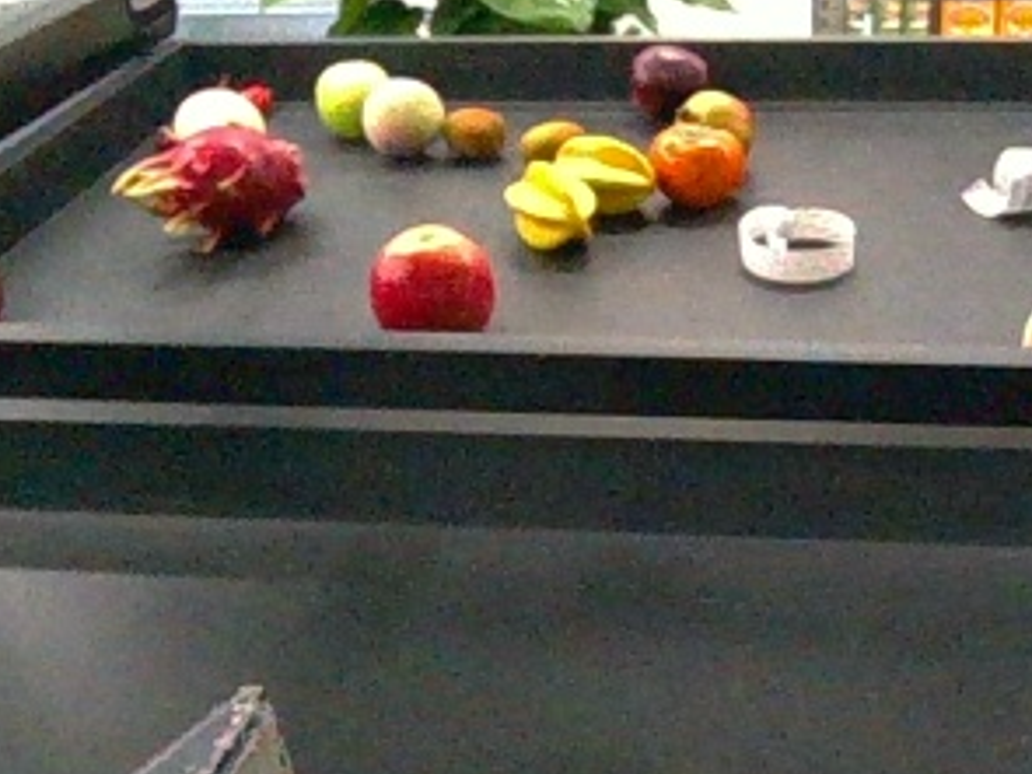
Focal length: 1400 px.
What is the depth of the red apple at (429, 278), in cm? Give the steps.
Physical size ≈ 8.9 cm
Edge pixels: (372, 278), (491, 278)
Apparent size = 491 − 372 = 119 px
Distance = focal length × physical size ÷ apparent size = 1400 × 8.9 ÷ 119 = 104.7 cm
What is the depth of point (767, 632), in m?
0.769
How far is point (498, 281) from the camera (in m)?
1.158
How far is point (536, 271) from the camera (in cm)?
117.7
